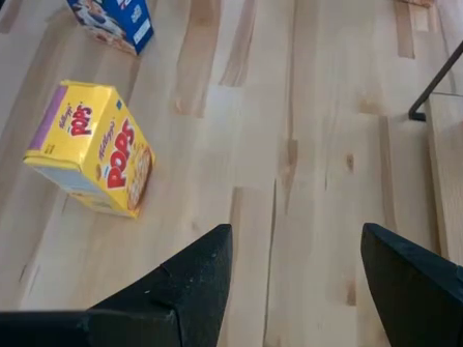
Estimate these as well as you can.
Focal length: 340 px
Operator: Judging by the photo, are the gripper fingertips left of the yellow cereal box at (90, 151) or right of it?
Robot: right
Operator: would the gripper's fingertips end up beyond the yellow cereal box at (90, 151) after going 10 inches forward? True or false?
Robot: true
